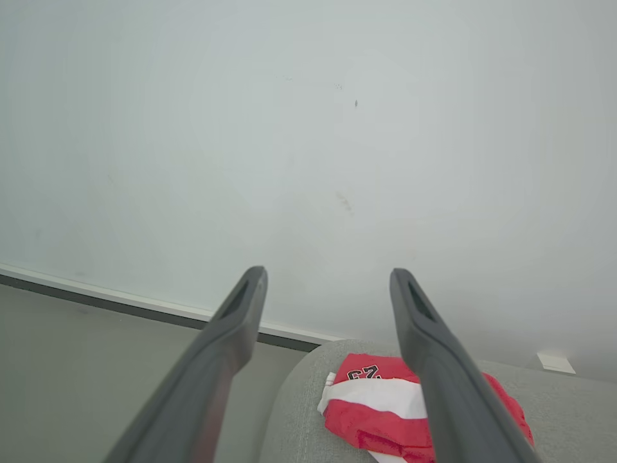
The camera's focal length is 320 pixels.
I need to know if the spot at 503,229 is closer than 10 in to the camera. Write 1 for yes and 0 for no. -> 0
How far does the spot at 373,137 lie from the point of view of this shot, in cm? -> I'd say 48.1 cm.
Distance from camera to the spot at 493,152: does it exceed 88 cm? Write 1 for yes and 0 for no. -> 0
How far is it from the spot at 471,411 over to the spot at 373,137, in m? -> Estimated: 0.466 m.
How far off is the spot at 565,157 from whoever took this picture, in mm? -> The depth is 441 mm.
